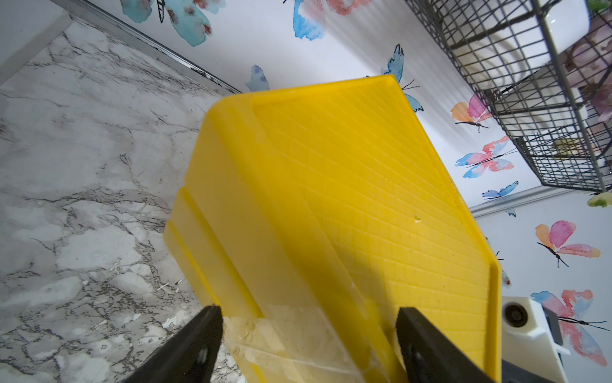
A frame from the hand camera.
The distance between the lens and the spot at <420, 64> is 13.8 in.
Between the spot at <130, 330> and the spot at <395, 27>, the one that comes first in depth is the spot at <130, 330>.
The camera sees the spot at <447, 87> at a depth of 15.1 in.
